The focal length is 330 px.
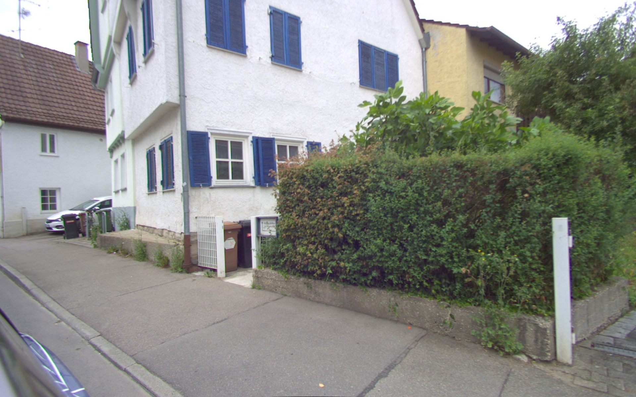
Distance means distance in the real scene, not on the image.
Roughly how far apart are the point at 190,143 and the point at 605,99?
9188 millimetres

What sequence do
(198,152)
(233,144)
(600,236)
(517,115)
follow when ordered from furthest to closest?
1. (233,144)
2. (198,152)
3. (517,115)
4. (600,236)

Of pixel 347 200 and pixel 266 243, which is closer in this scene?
pixel 347 200

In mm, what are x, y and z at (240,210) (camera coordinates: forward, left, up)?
(6935, 1520, -277)

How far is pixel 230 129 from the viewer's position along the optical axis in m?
6.87

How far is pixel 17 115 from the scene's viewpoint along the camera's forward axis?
47.6 feet

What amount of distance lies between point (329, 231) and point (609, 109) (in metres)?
7.40

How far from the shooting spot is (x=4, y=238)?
1397cm

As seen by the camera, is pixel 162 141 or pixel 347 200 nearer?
pixel 347 200

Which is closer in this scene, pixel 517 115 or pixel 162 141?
pixel 517 115

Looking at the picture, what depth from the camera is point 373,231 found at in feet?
11.8

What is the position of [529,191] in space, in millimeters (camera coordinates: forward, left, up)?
(2879, -1882, 49)

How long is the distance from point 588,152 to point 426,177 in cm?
128

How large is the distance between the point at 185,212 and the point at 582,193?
5.77 m

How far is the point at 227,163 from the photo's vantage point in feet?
22.7

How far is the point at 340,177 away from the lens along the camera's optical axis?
385 centimetres

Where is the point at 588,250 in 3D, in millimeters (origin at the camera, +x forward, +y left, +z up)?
(2673, -2227, -416)

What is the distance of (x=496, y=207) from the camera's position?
9.54 feet

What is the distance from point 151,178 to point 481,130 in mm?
7538

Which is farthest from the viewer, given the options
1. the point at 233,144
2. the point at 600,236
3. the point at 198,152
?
the point at 233,144

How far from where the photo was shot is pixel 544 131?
3.53 m

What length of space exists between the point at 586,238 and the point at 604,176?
0.73 m

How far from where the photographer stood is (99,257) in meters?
8.02
